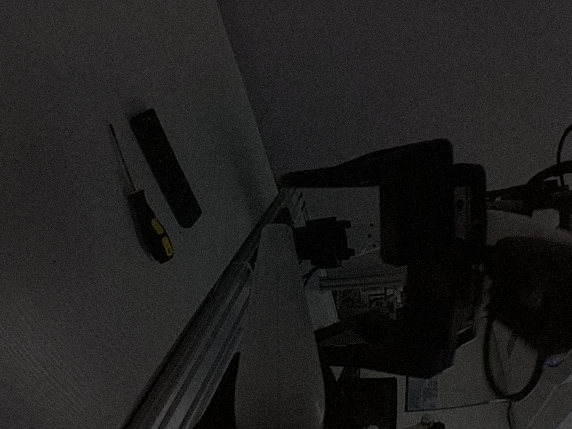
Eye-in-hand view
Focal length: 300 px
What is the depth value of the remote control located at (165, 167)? 338 millimetres.
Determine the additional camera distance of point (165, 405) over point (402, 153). 134 millimetres.
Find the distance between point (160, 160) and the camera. 328 millimetres.
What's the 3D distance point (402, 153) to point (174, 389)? 324 millimetres.
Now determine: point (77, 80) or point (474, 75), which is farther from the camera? Point (474, 75).
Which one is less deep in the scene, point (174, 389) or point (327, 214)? Point (174, 389).
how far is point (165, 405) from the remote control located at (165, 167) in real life 270 millimetres.
